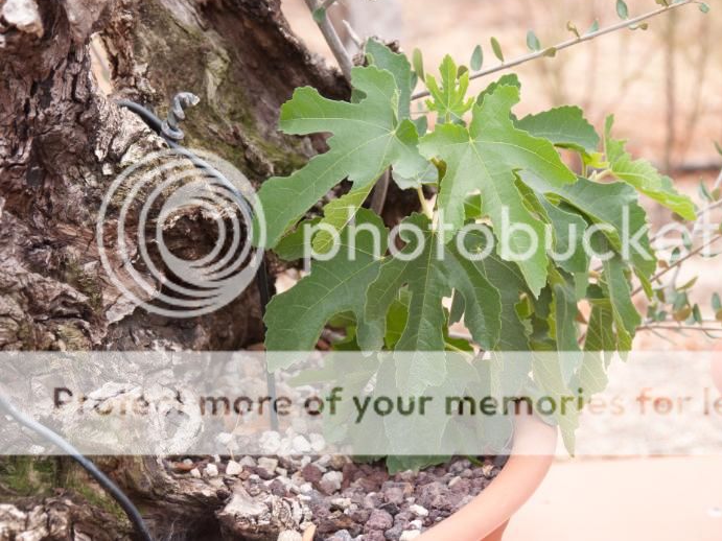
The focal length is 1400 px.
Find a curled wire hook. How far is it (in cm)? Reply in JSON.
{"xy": [178, 115], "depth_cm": 117.3}
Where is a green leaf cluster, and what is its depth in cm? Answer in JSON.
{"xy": [469, 189], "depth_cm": 107.7}
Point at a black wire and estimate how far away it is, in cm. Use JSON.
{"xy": [241, 201], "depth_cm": 118.6}
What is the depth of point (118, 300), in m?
1.170
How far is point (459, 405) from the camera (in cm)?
126.5
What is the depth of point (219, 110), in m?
1.298
